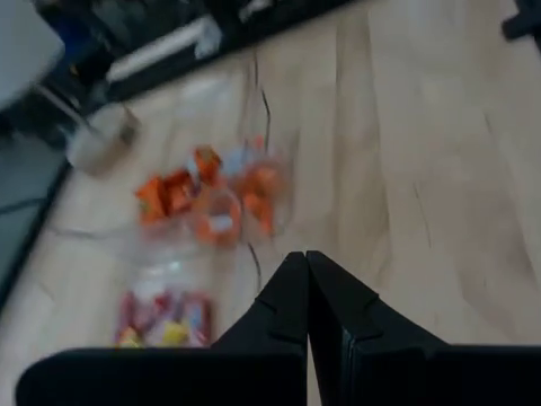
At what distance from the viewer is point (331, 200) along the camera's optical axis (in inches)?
14.23

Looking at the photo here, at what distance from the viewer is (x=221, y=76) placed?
1.983 ft

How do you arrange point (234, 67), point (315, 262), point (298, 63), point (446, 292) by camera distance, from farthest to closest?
point (234, 67)
point (298, 63)
point (446, 292)
point (315, 262)

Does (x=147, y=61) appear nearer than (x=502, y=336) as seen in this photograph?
No

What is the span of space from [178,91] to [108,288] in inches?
14.25

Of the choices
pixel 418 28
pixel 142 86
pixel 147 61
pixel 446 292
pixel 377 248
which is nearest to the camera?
pixel 446 292

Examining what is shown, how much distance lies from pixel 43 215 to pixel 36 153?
10.020ft

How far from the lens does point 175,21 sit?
2922mm

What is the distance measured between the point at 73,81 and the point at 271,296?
2.729m

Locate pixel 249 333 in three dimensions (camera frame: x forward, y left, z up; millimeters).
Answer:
(61, 4, -22)

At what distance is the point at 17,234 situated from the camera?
2520 millimetres

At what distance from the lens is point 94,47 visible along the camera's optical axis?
2.183 metres

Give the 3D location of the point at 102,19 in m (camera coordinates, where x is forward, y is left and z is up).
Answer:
(3.055, 1.425, 1.547)

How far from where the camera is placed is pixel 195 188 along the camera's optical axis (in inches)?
17.06

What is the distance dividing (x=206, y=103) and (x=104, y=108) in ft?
0.917

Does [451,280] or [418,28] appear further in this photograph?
[418,28]

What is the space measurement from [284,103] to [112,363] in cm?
47.2

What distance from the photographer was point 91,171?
24.56 inches

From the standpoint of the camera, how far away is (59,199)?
0.647 metres

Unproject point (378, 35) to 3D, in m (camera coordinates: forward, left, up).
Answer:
(0.468, -0.137, 0.214)

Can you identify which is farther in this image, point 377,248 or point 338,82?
point 338,82

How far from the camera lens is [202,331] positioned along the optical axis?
0.333 metres

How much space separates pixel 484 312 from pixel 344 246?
4.65 inches
